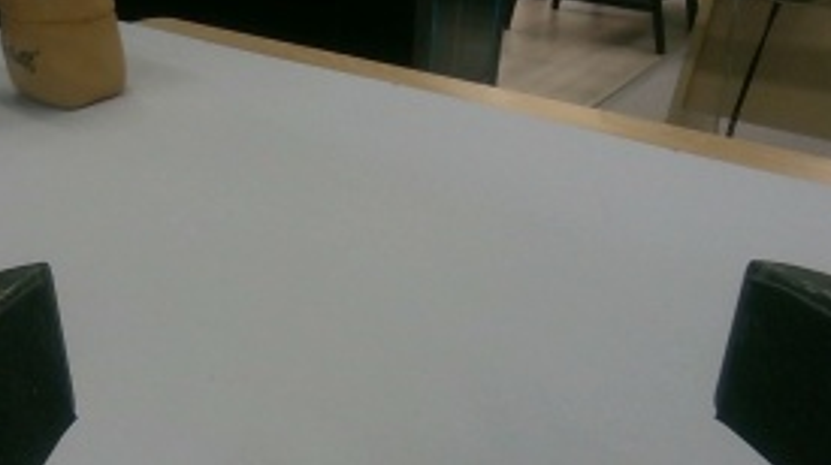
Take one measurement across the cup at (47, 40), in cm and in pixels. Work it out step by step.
Real size ≈ 7.4 cm
Edges: (5, 49), (115, 27)
Size in pixels = √((115 − 5)² + (49 − 27)²) = 112 px
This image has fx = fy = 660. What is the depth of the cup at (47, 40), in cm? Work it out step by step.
Distance from the camera = focal length × real size / size in pixels = 660 × 7.4 / 112 = 43.6 cm
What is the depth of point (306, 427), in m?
0.214
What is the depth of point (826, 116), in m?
1.310
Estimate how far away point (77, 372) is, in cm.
23.6
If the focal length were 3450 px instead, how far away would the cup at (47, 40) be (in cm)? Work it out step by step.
Distance from the camera = focal length × real size / size in pixels = 3450 × 7.4 / 112 = 227.9 cm
